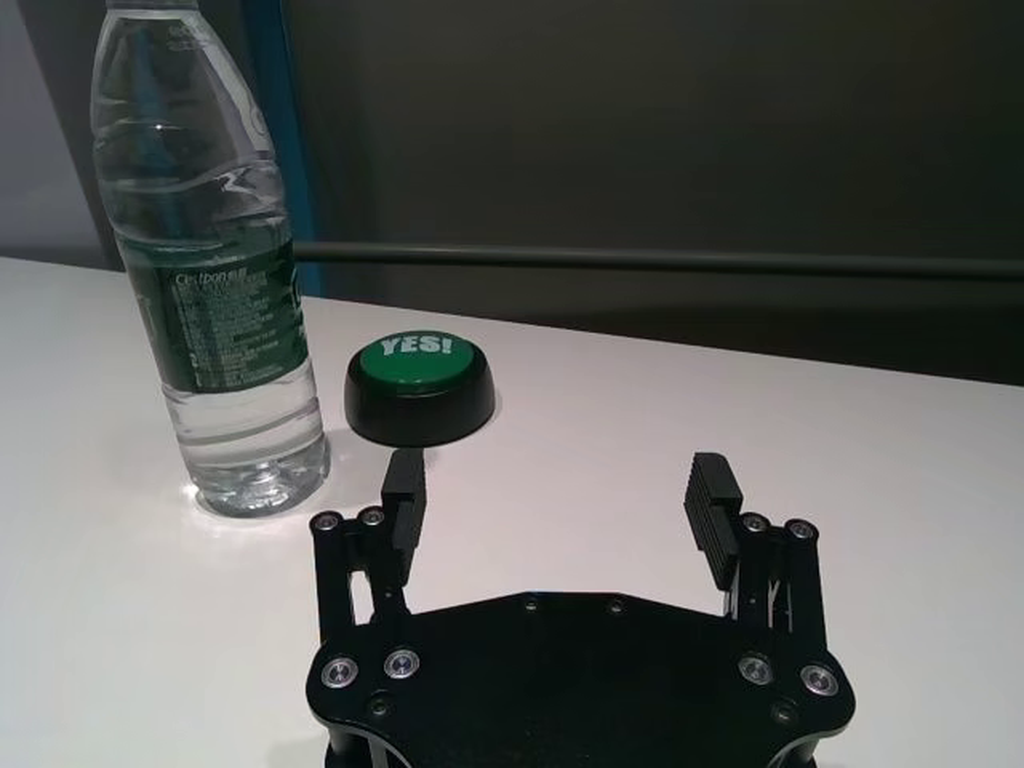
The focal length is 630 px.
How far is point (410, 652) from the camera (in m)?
0.105
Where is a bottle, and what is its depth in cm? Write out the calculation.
Position in the image: (183, 151)
Endpoints: (128, 272), (289, 230)
Apparent size = sqrt((289 - 128)**2 + (272 - 230)**2) = 166 px
Real size ~ 6.1 cm
Depth = focal length * real size / apparent size = 630 * 6.1 / 166 = 23.2 cm
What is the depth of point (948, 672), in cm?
22.1
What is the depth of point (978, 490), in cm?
30.5
